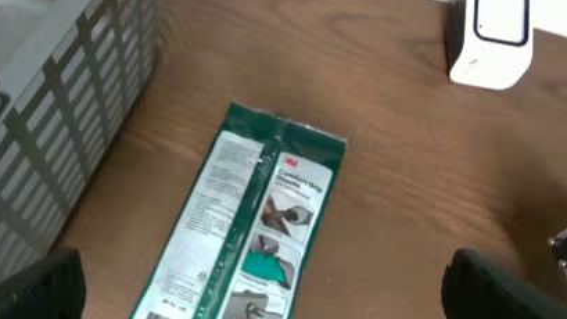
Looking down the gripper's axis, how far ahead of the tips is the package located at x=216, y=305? 21.8cm
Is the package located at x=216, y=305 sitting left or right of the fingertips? left
